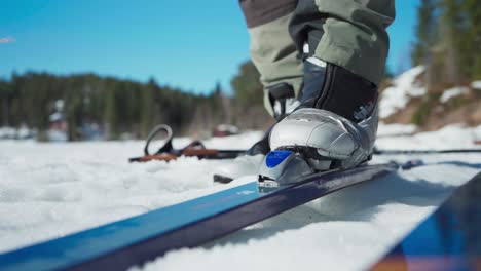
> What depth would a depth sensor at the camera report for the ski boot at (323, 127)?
Roughly 83.9 cm
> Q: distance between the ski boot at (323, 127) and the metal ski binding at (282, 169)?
Roughly 10.8 cm
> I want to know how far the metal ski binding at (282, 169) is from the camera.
Roughly 77.5 cm
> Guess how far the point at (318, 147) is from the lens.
Roughly 83.0 cm
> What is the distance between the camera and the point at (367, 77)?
Roughly 94.2 cm
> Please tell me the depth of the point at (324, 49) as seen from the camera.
Roughly 93.2 cm
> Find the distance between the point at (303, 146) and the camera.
Roughly 83.1 cm
